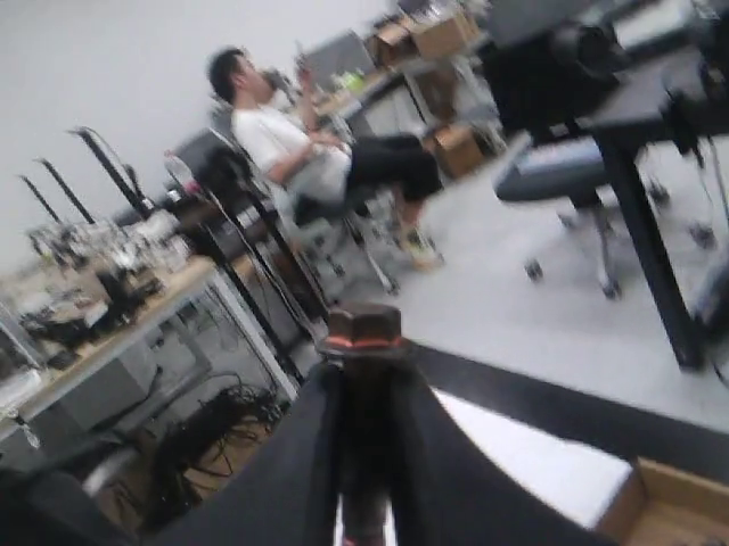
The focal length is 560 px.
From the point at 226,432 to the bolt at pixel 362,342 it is 223 centimetres.
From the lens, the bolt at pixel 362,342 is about 11 centimetres away.
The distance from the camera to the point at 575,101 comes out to 203 centimetres.
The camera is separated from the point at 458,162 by 372 centimetres.
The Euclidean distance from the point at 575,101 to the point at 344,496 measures 215 centimetres.
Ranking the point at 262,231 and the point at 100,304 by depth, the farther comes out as the point at 262,231.
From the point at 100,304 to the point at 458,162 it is 250 centimetres.
